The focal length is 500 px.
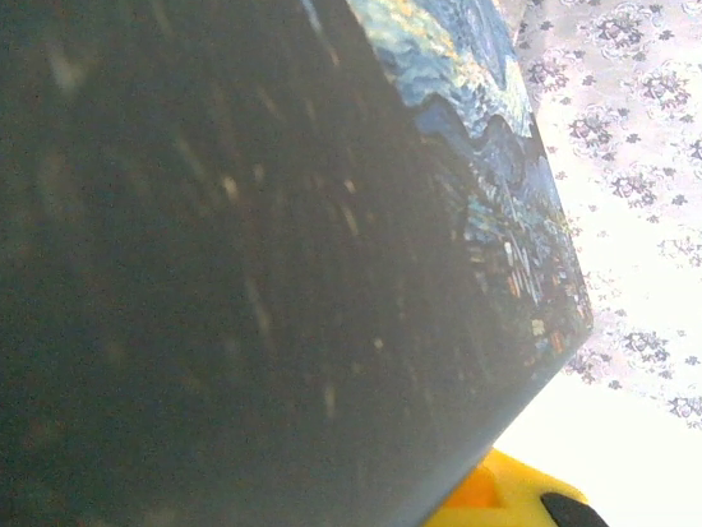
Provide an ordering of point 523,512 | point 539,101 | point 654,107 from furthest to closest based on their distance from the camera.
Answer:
point 539,101 > point 654,107 > point 523,512

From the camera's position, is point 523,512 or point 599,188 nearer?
point 523,512

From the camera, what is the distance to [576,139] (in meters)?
0.61

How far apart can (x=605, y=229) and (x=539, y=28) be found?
0.857 ft

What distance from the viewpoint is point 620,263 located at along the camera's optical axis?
0.60m

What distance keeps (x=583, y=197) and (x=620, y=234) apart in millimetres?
61

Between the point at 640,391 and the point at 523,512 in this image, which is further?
the point at 640,391

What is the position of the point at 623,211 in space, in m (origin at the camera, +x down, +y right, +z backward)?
(-0.062, 0.323, -0.598)

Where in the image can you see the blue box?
(178, 267)

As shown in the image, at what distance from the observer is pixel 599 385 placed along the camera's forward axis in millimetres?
627

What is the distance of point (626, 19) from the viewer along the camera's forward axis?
1.899 ft

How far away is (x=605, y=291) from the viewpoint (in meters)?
0.61

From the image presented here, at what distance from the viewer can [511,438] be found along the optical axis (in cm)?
67.7

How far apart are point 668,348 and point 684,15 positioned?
37.6 cm

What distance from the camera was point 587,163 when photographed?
0.61m

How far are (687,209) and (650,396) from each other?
0.730ft

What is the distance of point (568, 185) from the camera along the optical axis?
2.041 ft

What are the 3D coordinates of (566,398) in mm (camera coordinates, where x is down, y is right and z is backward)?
(172, 273, -644)
